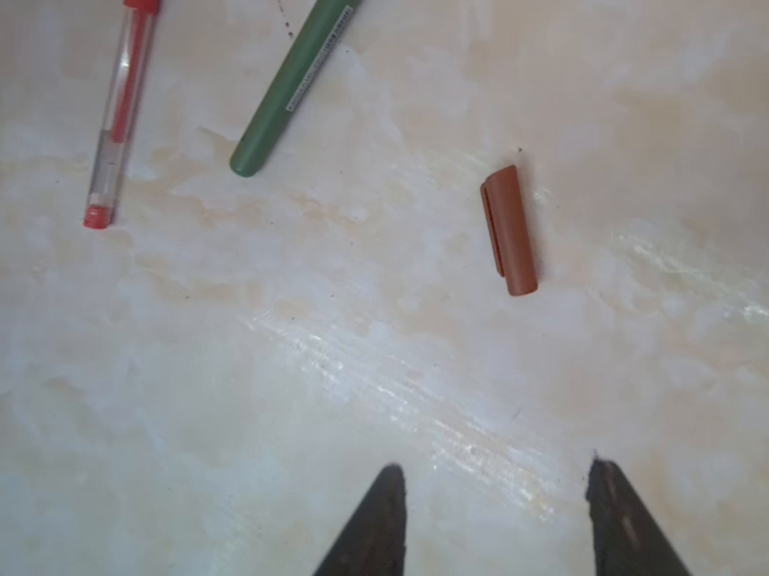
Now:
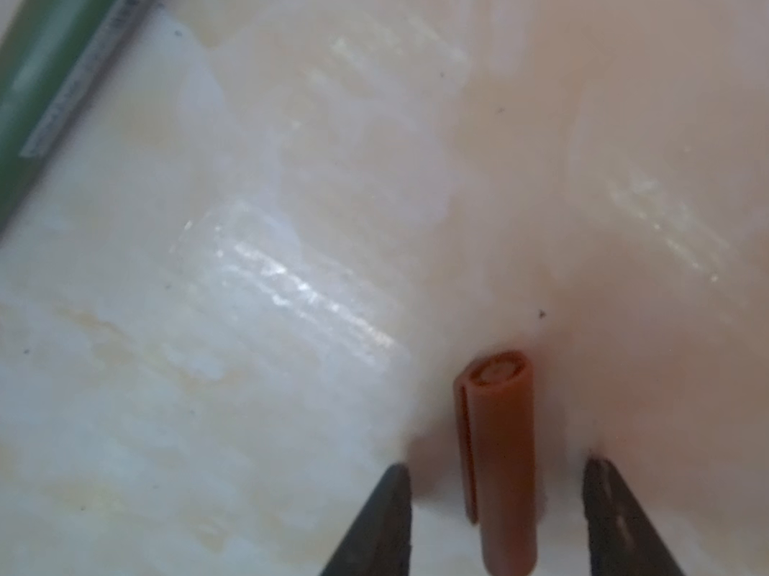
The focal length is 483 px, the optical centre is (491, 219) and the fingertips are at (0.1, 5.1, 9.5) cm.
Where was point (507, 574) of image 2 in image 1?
[521, 291]
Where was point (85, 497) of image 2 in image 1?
[294, 311]
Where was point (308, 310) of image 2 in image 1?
[407, 171]
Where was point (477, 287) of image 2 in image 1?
[487, 141]
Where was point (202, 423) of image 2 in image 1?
[357, 248]
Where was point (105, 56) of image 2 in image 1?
[320, 62]
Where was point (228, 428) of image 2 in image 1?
[370, 249]
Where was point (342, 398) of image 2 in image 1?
[428, 218]
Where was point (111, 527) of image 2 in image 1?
[307, 328]
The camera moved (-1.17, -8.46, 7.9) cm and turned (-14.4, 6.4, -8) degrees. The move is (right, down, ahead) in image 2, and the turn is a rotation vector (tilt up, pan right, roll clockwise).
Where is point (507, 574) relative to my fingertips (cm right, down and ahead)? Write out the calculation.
In image 1: (521, 291)
Lens distortion: small
Corrected for the turn = (521, 291) rotated by (14.4, -6.4, 8) degrees = (465, 169)
Shift in y = 169 - 574 = -405 px
Pixels from centre = 169 - 219 = -50 px
Depth = (focal length · move down - pixels from centre · move ahead) / shift = (483 · (-8.46) - (-50) · 7.9) / (-405) = (-4086.18 - (-395)) / (-405) = -3691.18 / (-405) = 9.1 cm
Right of the camera ≈ 0.3 cm
Down from the camera ≈ 6.3 cm
Offset = (right, down, depth) - fingertips = (0.3, 6.3, 9.1) - (0.1, 5.1, 9.5) = (0.2, 1.2, -0.4) cm
Would closing now pinch that exact spot? yes
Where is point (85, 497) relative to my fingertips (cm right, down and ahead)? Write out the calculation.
In image 1: (294, 311)
Lens distortion: small
Corrected for the turn = (294, 311) rotated by (14.4, -6.4, 8) degrees = (227, 157)
Shift in y = 157 - 497 = -340 px
Pixels from centre = 157 - 219 = -62 px
Depth = (focal length · move down - pixels from centre · move ahead) / shift = (483 · (-8.46) - (-62) · 7.9) / (-340) = (-4086.18 - (-489.8)) / (-340) = -3596.38 / (-340) = 10.6 cm
Right of the camera ≈ -8.9 cm
Down from the camera ≈ 5.7 cm
Offset = (right, down, depth) - fingertips = (-8.9, 5.7, 10.6) - (0.1, 5.1, 9.5) = (-9.0, 0.6, 1.1) cm
Would closing now pinch that exact spot? no
